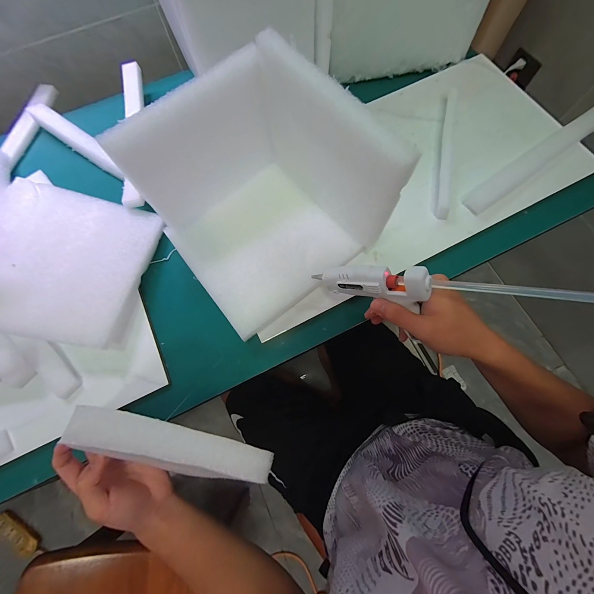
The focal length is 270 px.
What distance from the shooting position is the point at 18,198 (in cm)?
37.1

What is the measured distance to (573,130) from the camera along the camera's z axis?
0.441m

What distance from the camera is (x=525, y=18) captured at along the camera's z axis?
2.542ft

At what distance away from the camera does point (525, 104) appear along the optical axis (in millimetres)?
476

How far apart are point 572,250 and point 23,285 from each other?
4.579 ft

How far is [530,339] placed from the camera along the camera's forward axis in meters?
1.117

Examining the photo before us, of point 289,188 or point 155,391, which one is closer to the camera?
point 155,391

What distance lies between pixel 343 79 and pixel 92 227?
0.504 metres

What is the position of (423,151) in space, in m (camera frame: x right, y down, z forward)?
(0.212, -0.243, 0.447)

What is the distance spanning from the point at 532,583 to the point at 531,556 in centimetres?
1.8

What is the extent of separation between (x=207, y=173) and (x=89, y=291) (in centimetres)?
21.2

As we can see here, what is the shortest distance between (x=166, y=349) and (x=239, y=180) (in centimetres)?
25.0

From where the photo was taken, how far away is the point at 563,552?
168mm

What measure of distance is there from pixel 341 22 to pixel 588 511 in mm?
648

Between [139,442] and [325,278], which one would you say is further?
[325,278]

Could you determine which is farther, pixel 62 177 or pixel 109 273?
pixel 62 177

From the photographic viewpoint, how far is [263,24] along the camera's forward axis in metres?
0.395

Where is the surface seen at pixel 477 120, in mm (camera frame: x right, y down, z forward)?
(309, -302, 458)

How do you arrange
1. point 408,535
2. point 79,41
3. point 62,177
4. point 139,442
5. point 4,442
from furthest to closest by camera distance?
point 79,41, point 62,177, point 4,442, point 408,535, point 139,442

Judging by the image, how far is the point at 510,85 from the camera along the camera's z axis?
1.597 feet

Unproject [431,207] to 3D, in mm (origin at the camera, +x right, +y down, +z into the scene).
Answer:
(207, -138, 412)

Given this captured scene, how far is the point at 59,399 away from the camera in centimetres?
34.2

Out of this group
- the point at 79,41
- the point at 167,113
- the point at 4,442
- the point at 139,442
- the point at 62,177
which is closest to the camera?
the point at 139,442
